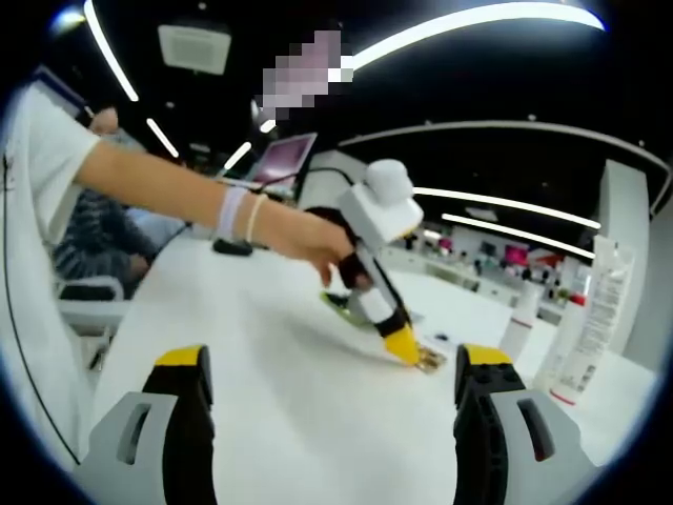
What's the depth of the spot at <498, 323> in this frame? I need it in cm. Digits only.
44.1

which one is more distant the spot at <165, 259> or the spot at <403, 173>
spot at <165, 259>

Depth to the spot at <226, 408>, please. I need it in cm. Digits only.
10.3

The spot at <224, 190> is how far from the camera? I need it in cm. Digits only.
22.0

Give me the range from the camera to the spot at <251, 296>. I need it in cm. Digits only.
29.2

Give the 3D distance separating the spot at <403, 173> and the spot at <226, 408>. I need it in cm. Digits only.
23.5

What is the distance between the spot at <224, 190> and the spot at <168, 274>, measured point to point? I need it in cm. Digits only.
15.9

